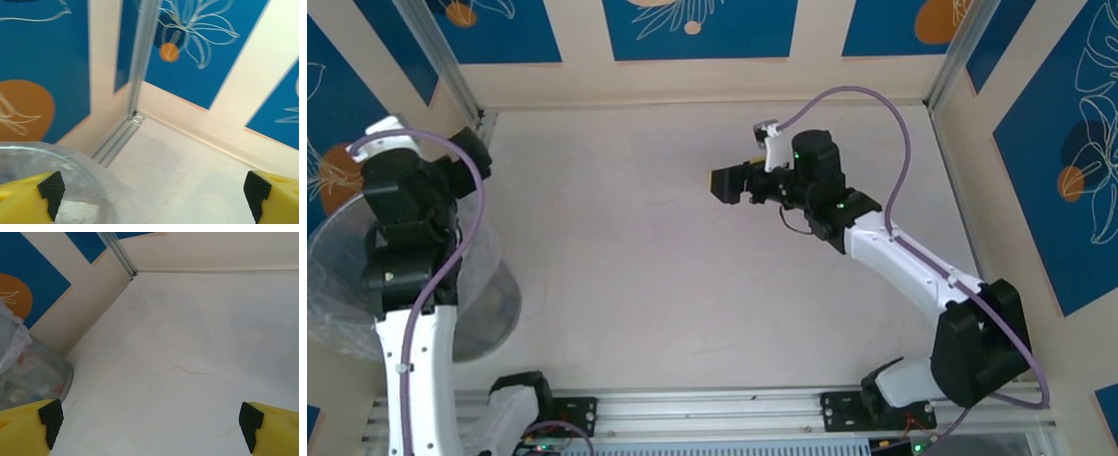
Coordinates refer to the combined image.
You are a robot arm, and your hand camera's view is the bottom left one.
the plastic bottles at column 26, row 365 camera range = 43.3 centimetres
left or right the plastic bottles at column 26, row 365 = Left
